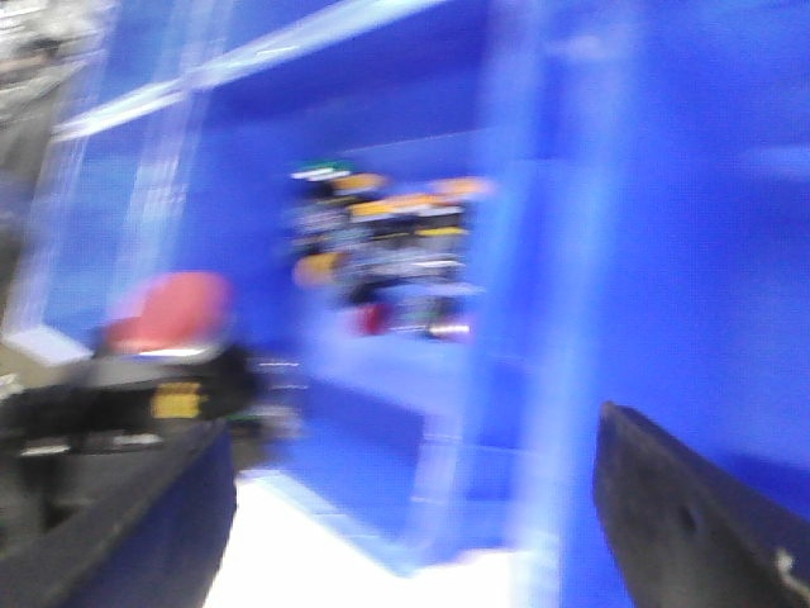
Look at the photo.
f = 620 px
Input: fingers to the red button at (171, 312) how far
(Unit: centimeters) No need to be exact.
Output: Roughly 14 centimeters
